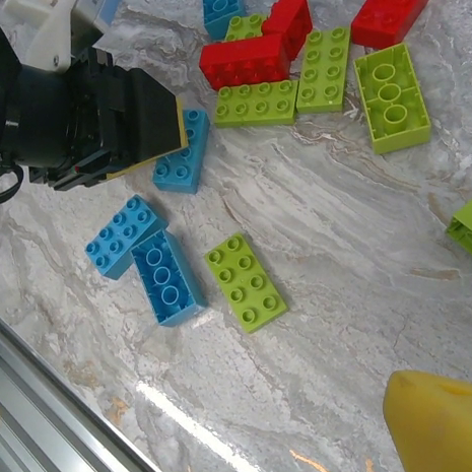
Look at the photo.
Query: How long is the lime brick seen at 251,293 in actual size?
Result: about 6.4 cm
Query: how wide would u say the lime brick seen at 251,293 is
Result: about 3.0 cm
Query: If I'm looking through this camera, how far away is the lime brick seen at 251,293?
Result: about 26.3 cm
